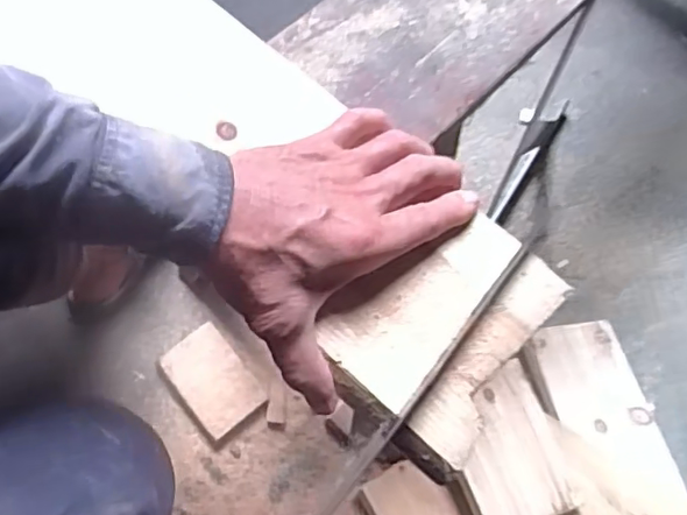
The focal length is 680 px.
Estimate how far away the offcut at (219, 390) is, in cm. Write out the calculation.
Endpoints: (180, 341), (245, 423)
True size ≈ 12.6 cm
Size in pixels = √((245 - 180)² + (423 - 341)²) = 105 px
Distance from the camera = focal length × true size / size in pixels = 680 × 12.6 / 105 = 81.6 cm
